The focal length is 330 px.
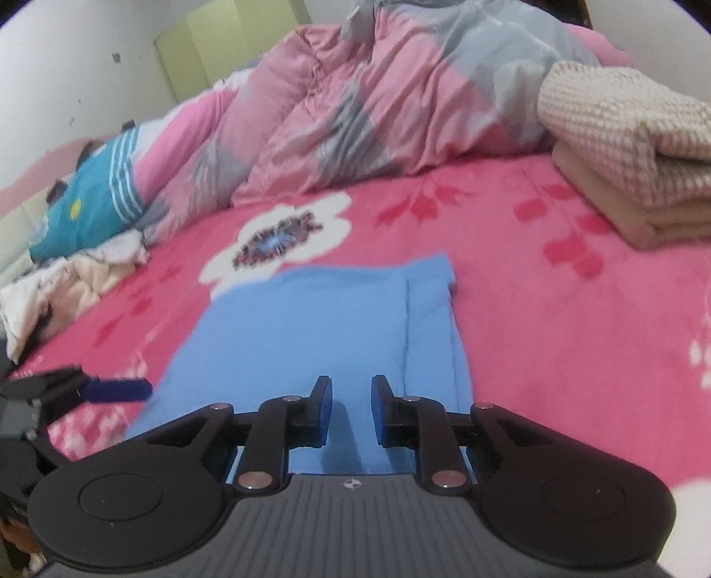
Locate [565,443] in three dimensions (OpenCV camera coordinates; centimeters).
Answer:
(5.0, 3.3, 6.4)

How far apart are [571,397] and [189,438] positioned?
17.6 centimetres

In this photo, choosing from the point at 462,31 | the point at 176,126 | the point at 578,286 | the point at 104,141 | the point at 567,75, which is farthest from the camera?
the point at 104,141

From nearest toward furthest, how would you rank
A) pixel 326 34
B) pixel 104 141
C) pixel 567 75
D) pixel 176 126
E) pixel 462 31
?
pixel 567 75
pixel 462 31
pixel 326 34
pixel 176 126
pixel 104 141

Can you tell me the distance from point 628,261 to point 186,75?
261.6cm

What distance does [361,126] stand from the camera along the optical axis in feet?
1.55

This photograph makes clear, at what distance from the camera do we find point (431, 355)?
0.19 metres

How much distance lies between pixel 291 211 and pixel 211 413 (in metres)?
0.48

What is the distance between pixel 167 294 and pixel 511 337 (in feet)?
1.50

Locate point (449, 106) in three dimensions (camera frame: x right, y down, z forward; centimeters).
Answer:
(14.5, -30.3, 43.2)

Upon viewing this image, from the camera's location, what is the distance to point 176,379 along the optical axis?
24.0 cm

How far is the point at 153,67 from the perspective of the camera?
159.9 cm

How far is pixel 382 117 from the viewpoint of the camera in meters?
0.45

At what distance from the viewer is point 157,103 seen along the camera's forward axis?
169.8cm

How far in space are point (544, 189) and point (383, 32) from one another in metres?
0.45

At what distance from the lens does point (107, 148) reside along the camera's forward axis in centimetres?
69.3

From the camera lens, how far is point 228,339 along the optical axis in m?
0.26

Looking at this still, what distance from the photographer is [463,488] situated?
0.05 m

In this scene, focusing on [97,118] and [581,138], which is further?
[97,118]

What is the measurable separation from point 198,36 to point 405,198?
231.4 centimetres

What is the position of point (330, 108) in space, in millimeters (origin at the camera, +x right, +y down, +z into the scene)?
(-45, -371, 555)

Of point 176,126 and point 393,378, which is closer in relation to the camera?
point 393,378
